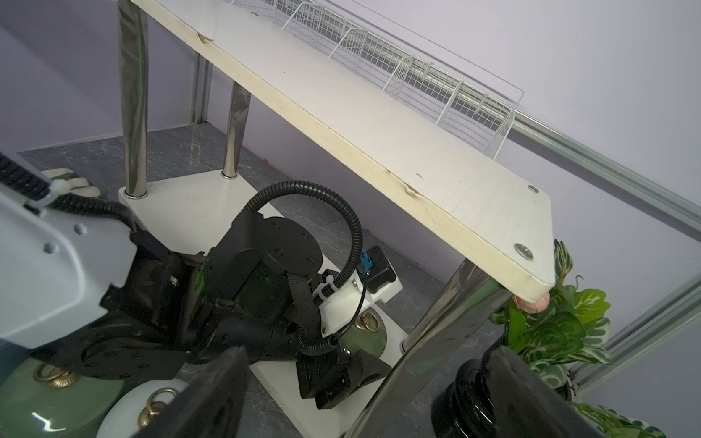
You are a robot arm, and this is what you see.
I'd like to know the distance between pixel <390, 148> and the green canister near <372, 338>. around 21.1 centimetres
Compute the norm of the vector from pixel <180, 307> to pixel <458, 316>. around 20.5 centimetres
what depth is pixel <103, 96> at around 62.3 centimetres
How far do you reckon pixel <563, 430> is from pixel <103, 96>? around 85.6 centimetres
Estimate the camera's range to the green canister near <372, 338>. around 32.7 centimetres
